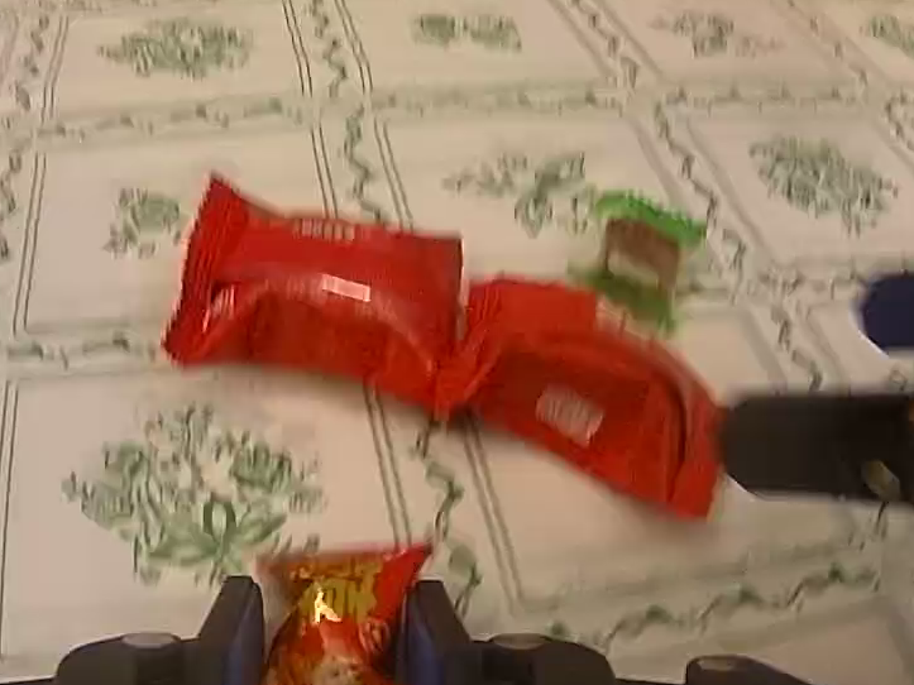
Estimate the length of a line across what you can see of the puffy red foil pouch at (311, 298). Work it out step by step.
Real span: about 6.2 cm
Endpoints: (184, 267), (455, 334)
Span in the image = sqrt((455 - 184)^2 + (334 - 267)^2) = 279 px
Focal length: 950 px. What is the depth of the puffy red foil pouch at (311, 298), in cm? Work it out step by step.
Depth = focal length * real span / span in the image = 950 * 6.2 / 279 = 21.1 cm
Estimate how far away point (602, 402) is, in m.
0.189
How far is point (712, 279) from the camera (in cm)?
24.2
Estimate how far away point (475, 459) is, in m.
0.203
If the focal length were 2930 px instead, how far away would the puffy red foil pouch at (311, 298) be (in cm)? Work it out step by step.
Depth = focal length * real span / span in the image = 2930 * 6.2 / 279 = 65.1 cm
